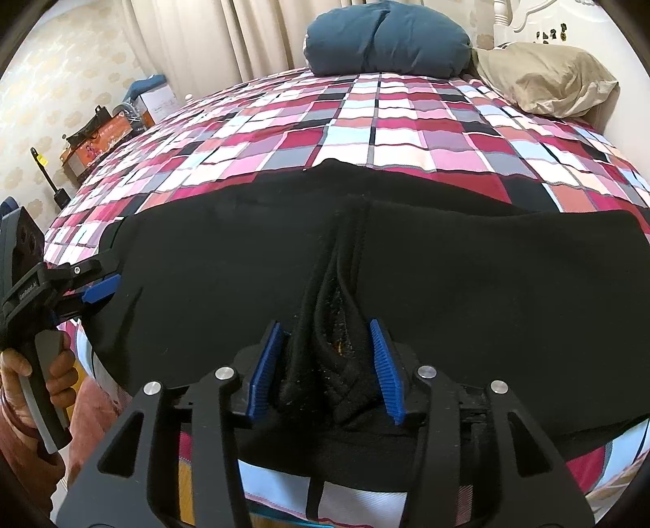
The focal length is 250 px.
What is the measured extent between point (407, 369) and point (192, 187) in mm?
341

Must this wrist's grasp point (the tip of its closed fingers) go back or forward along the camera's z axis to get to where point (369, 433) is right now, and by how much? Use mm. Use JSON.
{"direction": "back", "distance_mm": 36}

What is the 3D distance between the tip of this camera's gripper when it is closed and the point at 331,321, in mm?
6

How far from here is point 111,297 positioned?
6.72 inches

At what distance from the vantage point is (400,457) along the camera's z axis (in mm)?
81

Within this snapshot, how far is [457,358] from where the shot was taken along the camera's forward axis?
0.11m

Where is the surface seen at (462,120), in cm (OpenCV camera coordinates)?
(22.3, -22.9, 31.3)

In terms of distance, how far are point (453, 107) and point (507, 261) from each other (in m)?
0.39

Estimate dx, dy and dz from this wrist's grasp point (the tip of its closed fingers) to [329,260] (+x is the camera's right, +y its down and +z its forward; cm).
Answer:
(0.2, -3.8, 2.7)

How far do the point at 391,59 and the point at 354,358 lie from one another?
0.79m

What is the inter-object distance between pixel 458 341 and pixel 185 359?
15.7 cm

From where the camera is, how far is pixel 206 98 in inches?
40.71

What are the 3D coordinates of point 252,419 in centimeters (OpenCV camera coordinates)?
(-2.1, 4.5, 5.9)

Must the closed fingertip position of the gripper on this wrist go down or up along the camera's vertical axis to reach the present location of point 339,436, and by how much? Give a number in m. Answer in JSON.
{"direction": "down", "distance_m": 0.044}

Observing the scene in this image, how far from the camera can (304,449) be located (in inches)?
3.63

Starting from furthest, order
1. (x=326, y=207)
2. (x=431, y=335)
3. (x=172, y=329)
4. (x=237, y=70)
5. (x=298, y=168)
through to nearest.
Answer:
(x=237, y=70), (x=298, y=168), (x=326, y=207), (x=172, y=329), (x=431, y=335)

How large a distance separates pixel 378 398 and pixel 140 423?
9.6cm

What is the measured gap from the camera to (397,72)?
22.63 inches

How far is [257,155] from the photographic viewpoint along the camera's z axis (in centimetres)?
32.0

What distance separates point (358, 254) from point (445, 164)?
16.8 centimetres

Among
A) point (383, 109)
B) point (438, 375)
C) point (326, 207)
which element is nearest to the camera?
point (438, 375)

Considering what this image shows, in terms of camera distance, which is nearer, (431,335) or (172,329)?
(431,335)

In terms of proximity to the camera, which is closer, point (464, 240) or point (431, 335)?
point (431, 335)

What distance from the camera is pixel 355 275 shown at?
147 mm

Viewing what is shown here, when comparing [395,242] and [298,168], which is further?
[298,168]

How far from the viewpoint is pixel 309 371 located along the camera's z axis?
0.11 meters

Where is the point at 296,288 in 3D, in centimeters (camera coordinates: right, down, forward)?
(-1.7, 1.6, 15.0)
